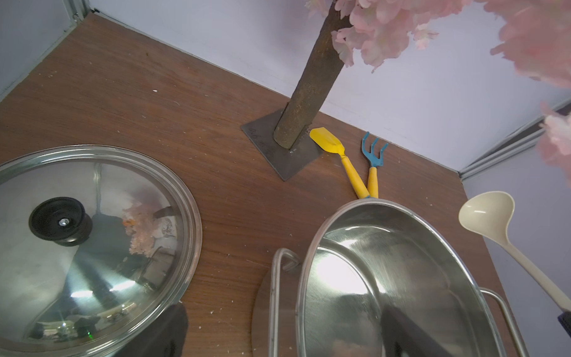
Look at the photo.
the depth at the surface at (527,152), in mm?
~686 mm.
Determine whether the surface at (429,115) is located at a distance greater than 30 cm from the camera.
Yes.
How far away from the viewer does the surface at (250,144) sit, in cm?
~46.8 cm.
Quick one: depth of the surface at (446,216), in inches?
~26.0 in.
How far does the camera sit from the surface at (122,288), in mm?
~255 mm.
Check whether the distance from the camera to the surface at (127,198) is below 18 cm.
No.
